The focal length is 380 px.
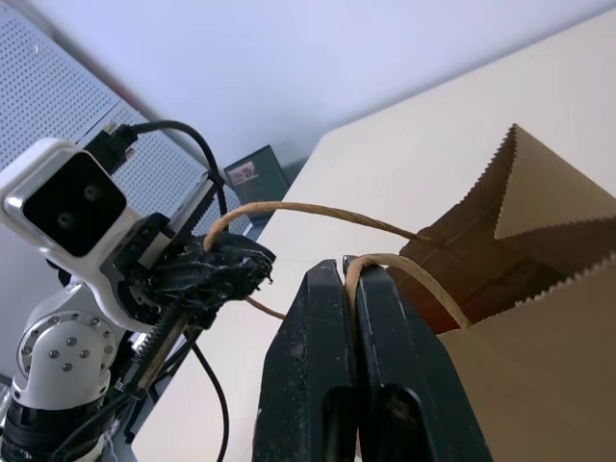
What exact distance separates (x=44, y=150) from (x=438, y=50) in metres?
0.609

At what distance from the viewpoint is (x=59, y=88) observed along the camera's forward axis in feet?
3.134

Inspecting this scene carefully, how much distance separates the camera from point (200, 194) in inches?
8.44

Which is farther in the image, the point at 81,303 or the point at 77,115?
the point at 77,115

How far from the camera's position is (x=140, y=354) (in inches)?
6.73

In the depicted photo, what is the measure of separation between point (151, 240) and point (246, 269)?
57 mm

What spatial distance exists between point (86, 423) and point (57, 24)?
3.572ft

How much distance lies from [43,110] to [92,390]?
947 mm

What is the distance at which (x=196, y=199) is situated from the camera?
0.212m

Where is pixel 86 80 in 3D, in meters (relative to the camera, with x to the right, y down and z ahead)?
(-0.570, -0.395, 0.990)

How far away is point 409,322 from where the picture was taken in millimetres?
69

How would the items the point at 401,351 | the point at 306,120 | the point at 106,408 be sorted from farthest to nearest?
the point at 306,120
the point at 106,408
the point at 401,351

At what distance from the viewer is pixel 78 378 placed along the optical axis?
23.7cm

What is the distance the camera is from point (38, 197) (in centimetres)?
15.8

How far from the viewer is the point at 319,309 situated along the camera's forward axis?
2.83 inches

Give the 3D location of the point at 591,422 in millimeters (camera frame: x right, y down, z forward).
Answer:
(120, 80, 157)

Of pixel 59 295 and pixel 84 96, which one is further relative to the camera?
pixel 84 96

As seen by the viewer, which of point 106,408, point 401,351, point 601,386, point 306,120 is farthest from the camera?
point 306,120

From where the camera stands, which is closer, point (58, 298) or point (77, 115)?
point (58, 298)

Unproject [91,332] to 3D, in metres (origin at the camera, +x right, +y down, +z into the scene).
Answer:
(-0.134, 0.065, 0.239)

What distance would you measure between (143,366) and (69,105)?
1028 mm

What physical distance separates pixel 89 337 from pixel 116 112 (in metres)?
0.956

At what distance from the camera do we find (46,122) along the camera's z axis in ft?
3.069
